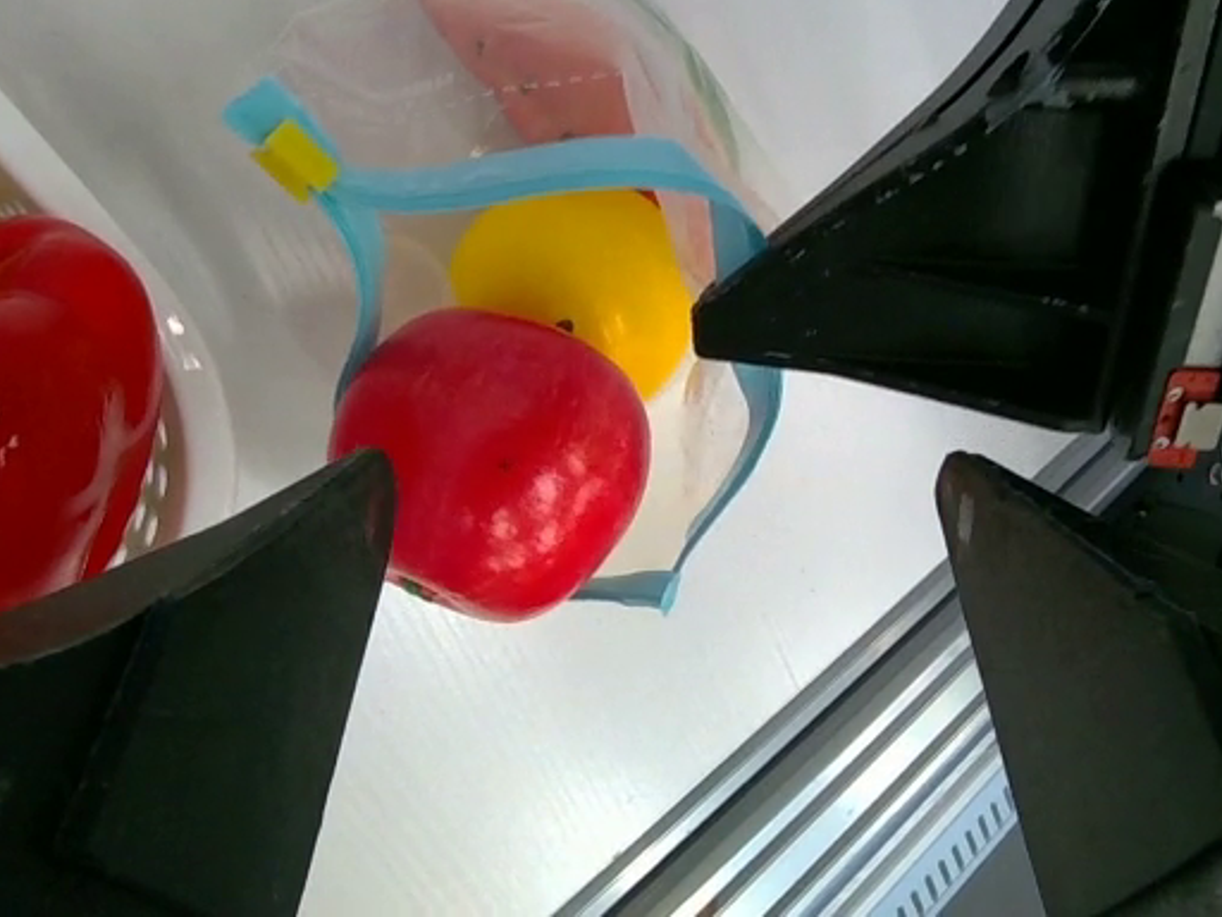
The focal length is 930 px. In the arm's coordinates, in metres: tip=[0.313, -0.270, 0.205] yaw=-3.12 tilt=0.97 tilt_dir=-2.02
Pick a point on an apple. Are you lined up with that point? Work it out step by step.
Apple: pixel (514, 433)
Going straight down, the gripper lands at: (527, 433)
Error right in the picture ≈ -0.002 m
Error up in the picture ≈ 0.000 m
Picture right, in the arm's axes = (cos(yaw), sin(yaw)) = (cos(-3.12), sin(-3.12)) = (-1.000, -0.022)
Picture up, in the arm's axes = (-sin(yaw), cos(yaw)) = (0.022, -1.000)
Move = error right × picture right + error up × picture up = -0.002 × (-1.000, -0.022) + 0.000 × (0.022, -1.000) = (0.002, 0.000) m
Goal = tip + move = (0.313, -0.270) + (0.002, 0.000) = (0.315, -0.270) m
Length of the move = √(0.002² + 0.000²) = 0.002 m
Lined up (within 0.02 m)? 0.002 < 0.02, so yes
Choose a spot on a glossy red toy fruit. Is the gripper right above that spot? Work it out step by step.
Glossy red toy fruit: pixel (36, 321)
Going straight down, the gripper lands at: (527, 433)
Error right in the picture ≈ -0.086 m
Error up in the picture ≈ 0.023 m
Picture right, in the arm's axes = (cos(yaw), sin(yaw)) = (cos(-3.12), sin(-3.12)) = (-1.000, -0.022)
Picture up, in the arm's axes = (-sin(yaw), cos(yaw)) = (0.022, -1.000)
Move = error right × picture right + error up × picture up = -0.086 × (-1.000, -0.022) + 0.023 × (0.022, -1.000) = (0.087, -0.021) m
Goal = tip + move = (0.313, -0.270) + (0.087, -0.021) = (0.400, -0.291) m
Length of the move = √(0.087² + (-0.021)²) = 0.089 m
Lined up (within 0.02 m)? 0.089 ≥ 0.02, so no
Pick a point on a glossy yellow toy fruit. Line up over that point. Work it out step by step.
Glossy yellow toy fruit: pixel (576, 261)
Going straight down, the gripper lands at: (527, 433)
Error right in the picture ≈ 0.036 m
Error up in the picture ≈ 0.039 m
Picture right, in the arm's axes = (cos(yaw), sin(yaw)) = (cos(-3.12), sin(-3.12)) = (-1.000, -0.022)
Picture up, in the arm's axes = (-sin(yaw), cos(yaw)) = (0.022, -1.000)
Move = error right × picture right + error up × picture up = 0.036 × (-1.000, -0.022) + 0.039 × (0.022, -1.000) = (-0.035, -0.040) m
Goal = tip + move = (0.313, -0.270) + (-0.035, -0.040) = (0.278, -0.310) m
Length of the move = √((-0.035)² + (-0.040)²) = 0.053 m
Already lined up (within 0.02 m)? 0.053 ≥ 0.02, so no
